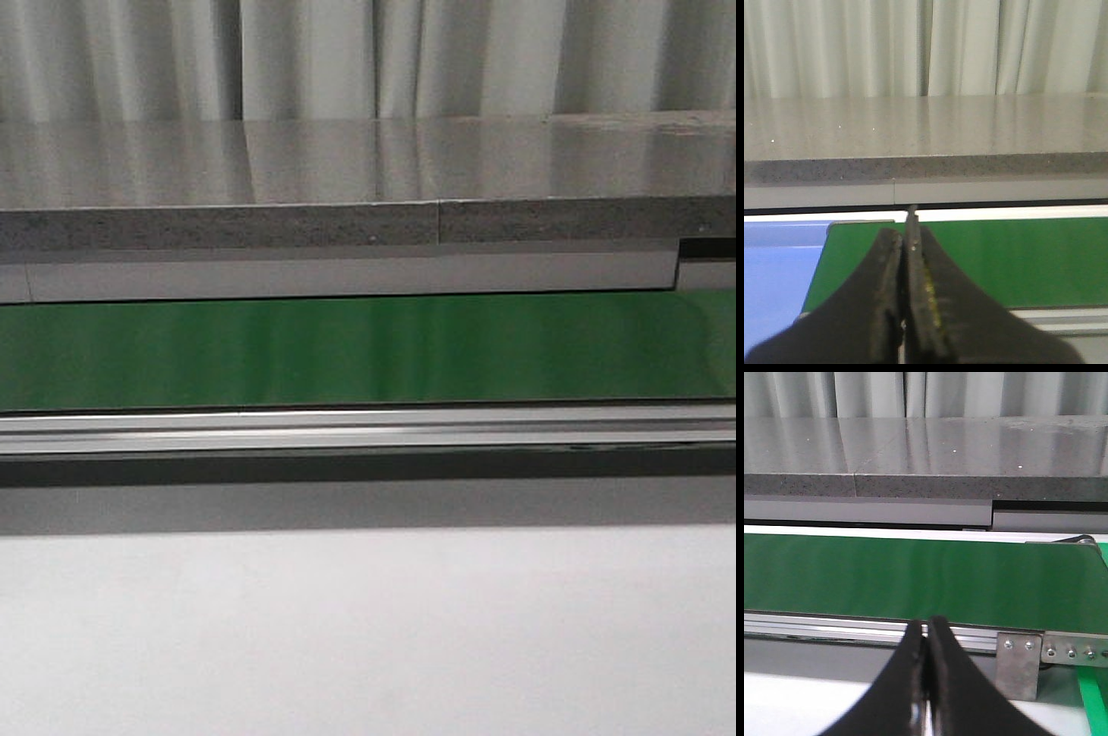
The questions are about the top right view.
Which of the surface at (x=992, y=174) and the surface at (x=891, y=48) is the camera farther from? the surface at (x=891, y=48)
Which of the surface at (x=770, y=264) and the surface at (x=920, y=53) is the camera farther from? the surface at (x=920, y=53)
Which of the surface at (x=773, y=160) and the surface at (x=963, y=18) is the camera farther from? the surface at (x=963, y=18)
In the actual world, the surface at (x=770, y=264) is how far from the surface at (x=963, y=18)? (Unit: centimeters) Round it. 87 cm
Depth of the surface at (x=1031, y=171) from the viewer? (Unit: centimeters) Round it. 62 cm
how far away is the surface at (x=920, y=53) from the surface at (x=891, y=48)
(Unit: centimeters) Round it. 9 cm
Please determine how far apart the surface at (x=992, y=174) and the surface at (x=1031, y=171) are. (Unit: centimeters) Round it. 6 cm
